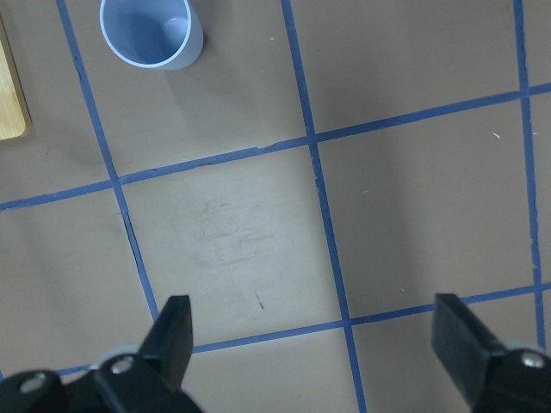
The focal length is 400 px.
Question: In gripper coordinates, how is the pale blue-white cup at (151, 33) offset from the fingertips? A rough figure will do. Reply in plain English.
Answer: Using the gripper's own axes, the move from the fingertips to the pale blue-white cup at (151, 33) is 16cm to the left, 16cm up and 31cm forward.

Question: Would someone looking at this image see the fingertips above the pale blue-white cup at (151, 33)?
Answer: No.

